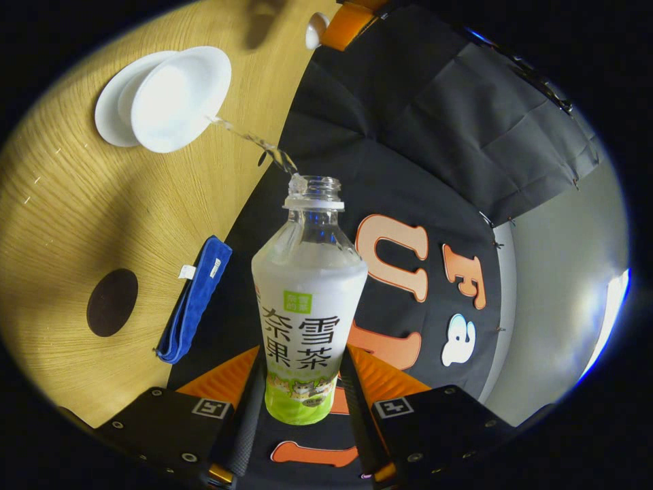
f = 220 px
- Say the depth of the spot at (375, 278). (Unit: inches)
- About 24.5 in
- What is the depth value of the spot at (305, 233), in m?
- About 0.095 m
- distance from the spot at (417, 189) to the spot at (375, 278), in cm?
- About 41.7 cm
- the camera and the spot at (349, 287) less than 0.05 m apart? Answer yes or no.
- No
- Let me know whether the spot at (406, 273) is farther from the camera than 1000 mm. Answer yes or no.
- No
